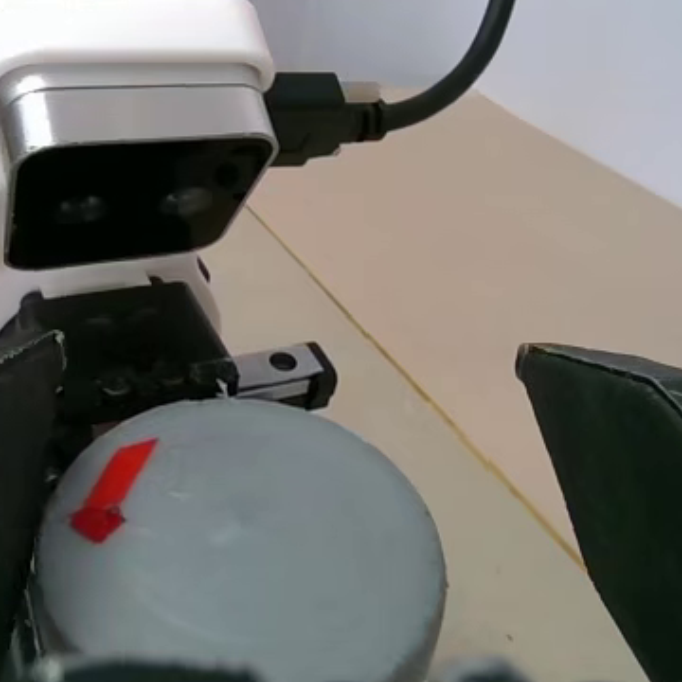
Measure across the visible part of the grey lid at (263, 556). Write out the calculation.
True size ≈ 4.8 cm
Opposite edges: (59, 487), (439, 616)
Apparent size = sqrt((439 - 59)^2 + (616 - 487)^2) = 401 px
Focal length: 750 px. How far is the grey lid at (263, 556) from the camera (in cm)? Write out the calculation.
Depth = focal length * true size / apparent size = 750 * 4.8 / 401 = 9.0 cm
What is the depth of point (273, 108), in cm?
13.3
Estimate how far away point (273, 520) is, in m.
0.091
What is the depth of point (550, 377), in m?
0.094
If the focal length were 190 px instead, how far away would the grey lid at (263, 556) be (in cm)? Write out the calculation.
Depth = focal length * true size / apparent size = 190 * 4.8 / 401 = 2.3 cm
